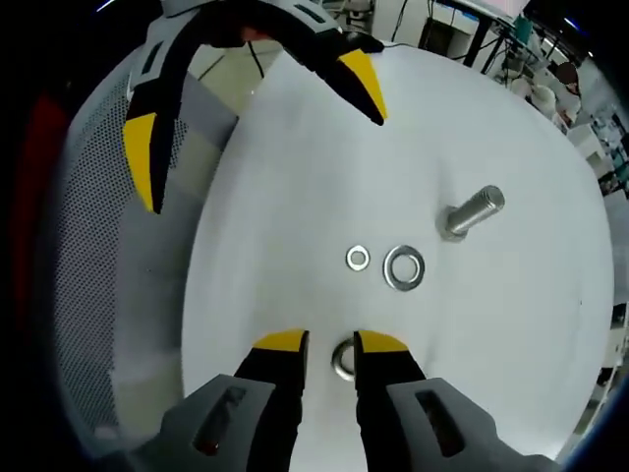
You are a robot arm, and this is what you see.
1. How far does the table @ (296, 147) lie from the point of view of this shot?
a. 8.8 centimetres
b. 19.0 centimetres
b
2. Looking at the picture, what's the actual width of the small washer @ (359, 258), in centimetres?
1.9 centimetres
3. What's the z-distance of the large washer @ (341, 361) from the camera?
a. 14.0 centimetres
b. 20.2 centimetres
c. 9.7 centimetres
a
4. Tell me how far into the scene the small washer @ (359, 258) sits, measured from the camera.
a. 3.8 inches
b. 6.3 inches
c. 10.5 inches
b
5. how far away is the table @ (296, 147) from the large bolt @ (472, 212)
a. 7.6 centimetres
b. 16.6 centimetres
b
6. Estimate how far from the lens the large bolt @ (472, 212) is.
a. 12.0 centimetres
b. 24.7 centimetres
a
